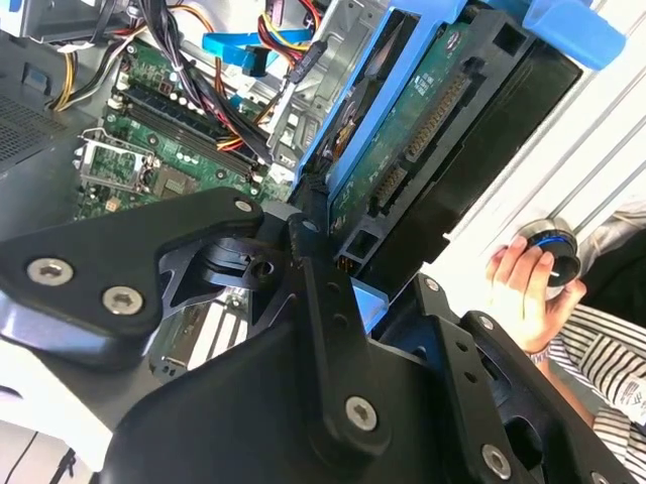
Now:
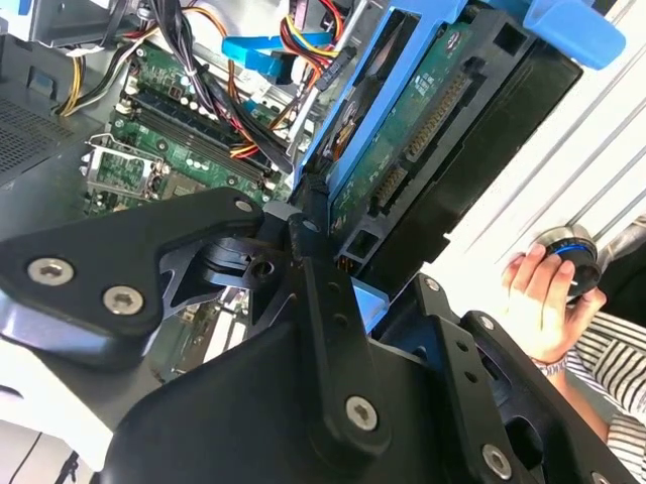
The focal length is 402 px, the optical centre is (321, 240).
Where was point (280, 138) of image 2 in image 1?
[265, 132]
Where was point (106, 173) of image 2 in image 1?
[99, 167]
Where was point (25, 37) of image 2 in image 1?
[17, 33]
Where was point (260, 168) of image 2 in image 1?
[248, 162]
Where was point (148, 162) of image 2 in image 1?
[140, 156]
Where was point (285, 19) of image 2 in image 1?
[261, 16]
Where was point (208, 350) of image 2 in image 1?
[198, 339]
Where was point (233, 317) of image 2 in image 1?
[224, 308]
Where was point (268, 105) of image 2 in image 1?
[255, 100]
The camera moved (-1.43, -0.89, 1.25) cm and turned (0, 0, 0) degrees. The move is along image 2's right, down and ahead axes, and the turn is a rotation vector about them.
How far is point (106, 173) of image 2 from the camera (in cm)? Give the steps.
Same point in image 1: (99, 167)
Lens distortion: small
Corrected for the turn = (99, 167) rotated by (0, 0, 0) degrees = (99, 167)
Shift in x = 99 − 106 = -7 px, too small to triangulate
Depth ≈ 40.9 cm
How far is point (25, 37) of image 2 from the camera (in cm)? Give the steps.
Same point in image 1: (17, 33)
Lens distortion: small
Corrected for the turn = (17, 33) rotated by (0, 0, 0) degrees = (17, 33)
Shift in x = 17 − 25 = -8 px, too small to triangulate
Depth ≈ 21.4 cm
